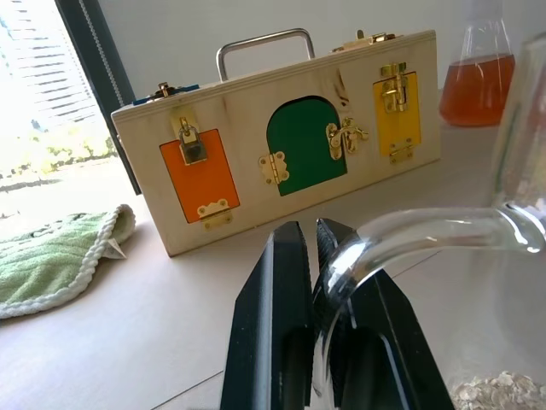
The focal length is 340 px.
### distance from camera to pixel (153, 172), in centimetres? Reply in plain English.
About 26.9 cm.

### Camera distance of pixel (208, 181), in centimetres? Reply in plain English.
I'd estimate 28.5 cm.

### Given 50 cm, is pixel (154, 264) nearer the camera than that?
Yes.

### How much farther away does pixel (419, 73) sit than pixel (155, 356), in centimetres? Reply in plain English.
My estimate is 12.0 cm.

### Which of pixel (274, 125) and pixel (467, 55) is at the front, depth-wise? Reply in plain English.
Pixel (274, 125), I think.

